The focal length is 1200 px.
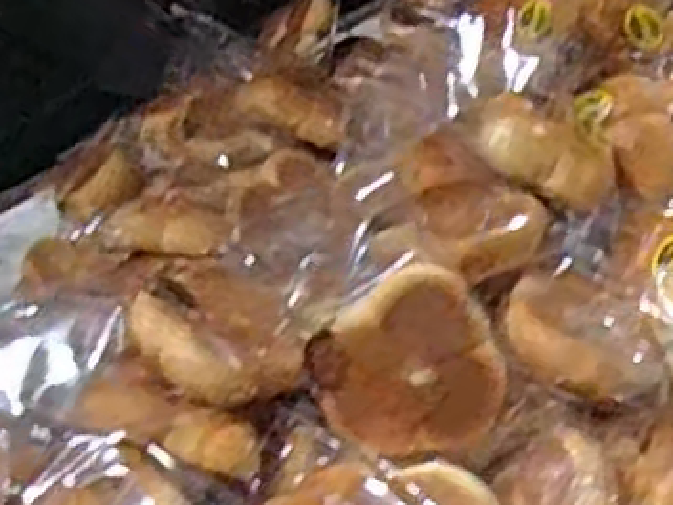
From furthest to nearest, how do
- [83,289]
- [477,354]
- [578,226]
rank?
[83,289] → [578,226] → [477,354]

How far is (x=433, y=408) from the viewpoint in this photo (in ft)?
2.36

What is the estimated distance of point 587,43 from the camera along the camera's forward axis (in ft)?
3.43

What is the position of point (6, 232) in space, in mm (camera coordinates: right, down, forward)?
(-300, -19, 1129)

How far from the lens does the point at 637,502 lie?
69.4 cm

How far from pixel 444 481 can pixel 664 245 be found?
0.25 meters

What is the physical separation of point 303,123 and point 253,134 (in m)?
0.04

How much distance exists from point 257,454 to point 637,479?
0.755ft

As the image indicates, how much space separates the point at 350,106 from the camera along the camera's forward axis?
105.2 centimetres

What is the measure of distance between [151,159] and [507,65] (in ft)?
1.14

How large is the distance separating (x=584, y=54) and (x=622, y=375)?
0.41 metres

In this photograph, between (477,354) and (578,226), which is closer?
(477,354)

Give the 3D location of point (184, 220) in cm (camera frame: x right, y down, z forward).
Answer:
(-11.7, -2.5, 94.8)

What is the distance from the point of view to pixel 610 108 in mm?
942

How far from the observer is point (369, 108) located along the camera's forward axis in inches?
40.77

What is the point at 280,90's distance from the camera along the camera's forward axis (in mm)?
1046

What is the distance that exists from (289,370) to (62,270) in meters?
0.29

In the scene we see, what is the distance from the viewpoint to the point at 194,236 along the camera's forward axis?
949 mm

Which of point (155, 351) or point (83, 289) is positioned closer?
point (155, 351)

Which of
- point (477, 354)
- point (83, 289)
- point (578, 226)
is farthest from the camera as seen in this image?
point (83, 289)

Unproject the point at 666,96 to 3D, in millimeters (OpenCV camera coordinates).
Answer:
(262, -124, 933)

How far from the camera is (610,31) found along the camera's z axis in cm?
103.2
